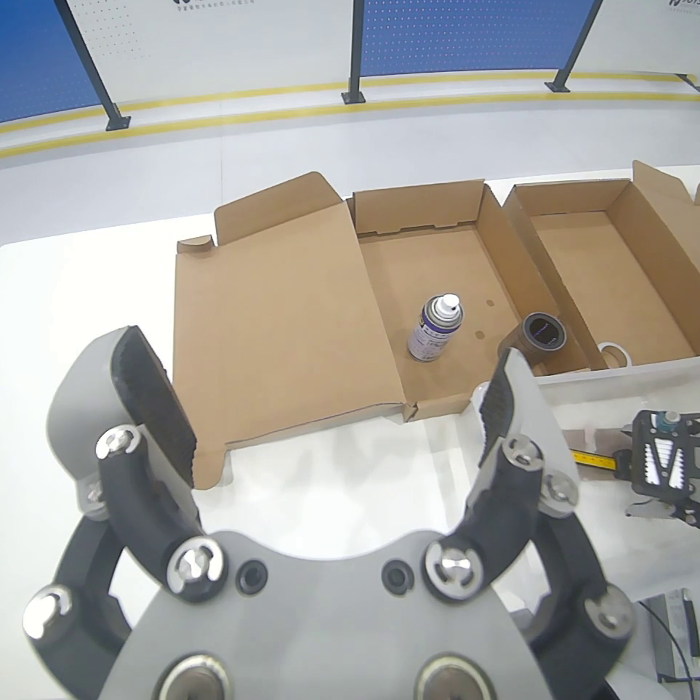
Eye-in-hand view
To grasp the spray can, the gripper must open about 4 cm.
The distance from the spray can at (432, 328) to the black roll at (542, 334) is 14 cm.
From the look of it, the spray can is 38 cm from the camera.
